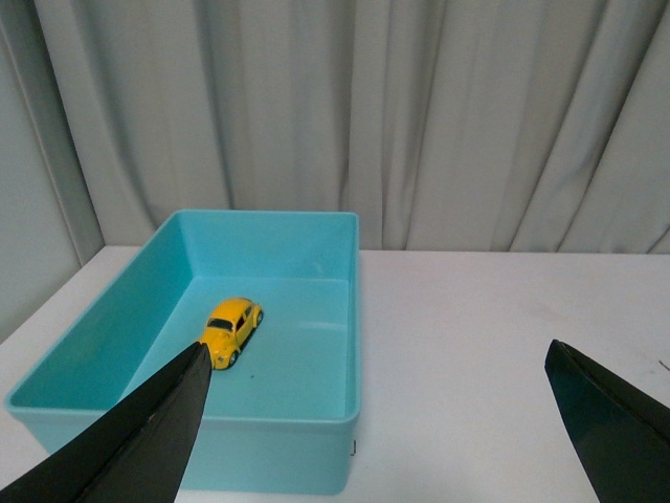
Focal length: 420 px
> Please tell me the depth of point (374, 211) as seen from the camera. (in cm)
60.5
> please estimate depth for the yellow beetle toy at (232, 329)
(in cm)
43.1
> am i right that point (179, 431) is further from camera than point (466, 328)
no
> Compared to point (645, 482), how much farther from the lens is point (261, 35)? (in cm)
41.6
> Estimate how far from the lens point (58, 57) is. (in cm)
50.6
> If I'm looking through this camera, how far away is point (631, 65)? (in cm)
51.2
